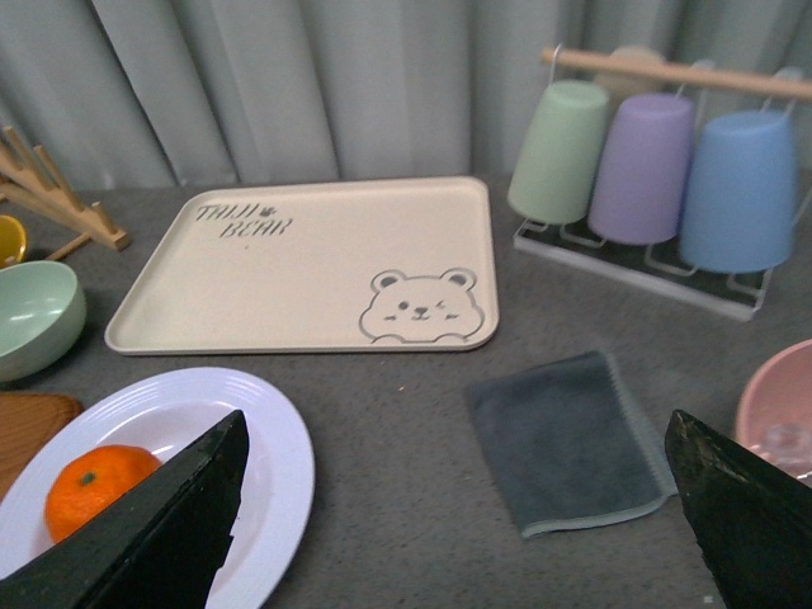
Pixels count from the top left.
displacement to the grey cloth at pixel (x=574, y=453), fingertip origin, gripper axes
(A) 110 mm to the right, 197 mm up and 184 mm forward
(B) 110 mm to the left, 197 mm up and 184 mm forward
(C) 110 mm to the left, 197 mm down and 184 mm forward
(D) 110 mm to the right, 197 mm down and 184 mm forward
(D) 110 mm to the right, 197 mm down and 184 mm forward
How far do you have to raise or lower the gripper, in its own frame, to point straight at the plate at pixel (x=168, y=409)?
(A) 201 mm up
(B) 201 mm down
(B) 201 mm down
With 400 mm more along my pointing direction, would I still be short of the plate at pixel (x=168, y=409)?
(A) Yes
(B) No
(B) No
